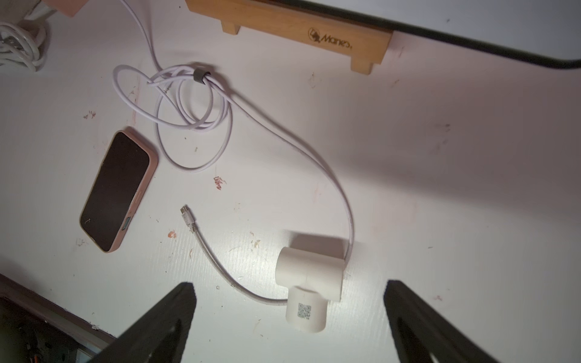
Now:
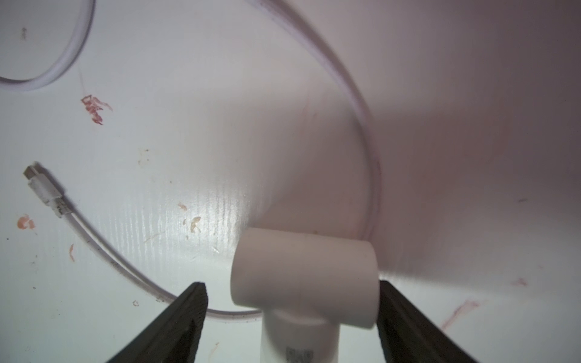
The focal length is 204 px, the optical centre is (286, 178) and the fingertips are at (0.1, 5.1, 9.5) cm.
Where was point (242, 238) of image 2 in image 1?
[280, 252]
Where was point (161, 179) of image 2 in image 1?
[243, 218]
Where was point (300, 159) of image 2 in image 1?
[313, 215]
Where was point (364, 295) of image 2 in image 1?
[337, 281]
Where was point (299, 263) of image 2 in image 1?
[307, 264]
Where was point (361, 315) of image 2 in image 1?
[335, 291]
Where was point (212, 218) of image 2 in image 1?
[266, 241]
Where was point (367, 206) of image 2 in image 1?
[347, 242]
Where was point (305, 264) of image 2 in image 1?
[310, 264]
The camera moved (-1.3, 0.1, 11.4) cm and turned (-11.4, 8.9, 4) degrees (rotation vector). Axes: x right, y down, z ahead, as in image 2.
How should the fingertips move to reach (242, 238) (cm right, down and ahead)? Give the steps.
In image 1: (280, 252)
Lens distortion: small, but non-square pixels can throw off triangulation
Depth ≈ 9.7 cm
Right of the camera ≈ -2.1 cm
Down from the camera ≈ 2.7 cm
Offset = (right, down, depth) − fingertips = (-2.1, 2.7, 9.7) − (0.1, 5.1, 9.5) = (-2.2, -2.4, 0.2) cm
Would closing now pinch that exact spot? no
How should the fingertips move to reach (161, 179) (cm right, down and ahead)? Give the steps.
In image 1: (243, 218)
Lens distortion: small
With the camera's turn undone = (243, 218) rotated by (11.4, -8.9, -4) degrees = (211, 182)
Parallax in x = 211 − 161 = 50 px
Pixels from centre = 211 − 286 = -75 px
Depth = (focal length × move right − pixels from centre × move ahead) ÷ parallax = (204 × (-1.3) − (-75) × 11.4) ÷ 50 = (-265.2 − (-855)) ÷ 50 = 589.8 ÷ 50 = 11.8 cm
Right of the camera = (x − centre x) × depth ÷ focal length = (161 − 286) × 11.8 ÷ 204 = -7.2 cm
Down from the camera = (y − centre y) × depth ÷ focal length = (179 − 178) × 11.8 ÷ 204 = 0.1 cm
Offset = (right, down, depth) − fingertips = (-7.2, 0.1, 11.8) − (0.1, 5.1, 9.5) = (-7.3, -5.0, 2.3) cm
Would closing now pinch that exact spot? no
